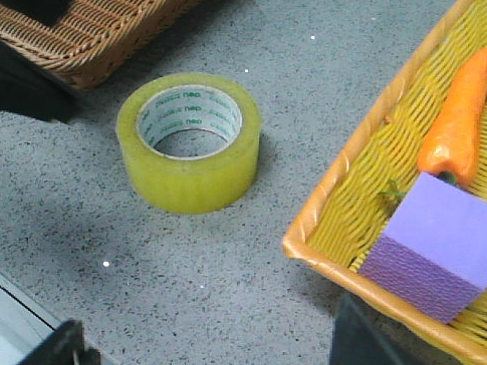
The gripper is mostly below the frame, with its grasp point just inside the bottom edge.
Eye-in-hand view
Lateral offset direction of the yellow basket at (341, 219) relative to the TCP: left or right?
right
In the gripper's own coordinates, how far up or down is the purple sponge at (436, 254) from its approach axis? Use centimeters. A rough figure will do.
down by 4 cm
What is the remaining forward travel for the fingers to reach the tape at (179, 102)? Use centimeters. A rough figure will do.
about 32 cm
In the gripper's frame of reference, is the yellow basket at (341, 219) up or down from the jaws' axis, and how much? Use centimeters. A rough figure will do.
down by 4 cm
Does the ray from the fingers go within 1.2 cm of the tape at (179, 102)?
nope
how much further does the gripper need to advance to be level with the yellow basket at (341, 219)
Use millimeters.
about 206 mm
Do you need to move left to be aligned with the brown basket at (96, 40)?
yep
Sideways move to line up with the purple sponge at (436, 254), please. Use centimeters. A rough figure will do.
right by 13 cm
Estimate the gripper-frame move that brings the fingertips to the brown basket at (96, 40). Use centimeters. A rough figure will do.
left by 9 cm, up by 6 cm, forward by 33 cm
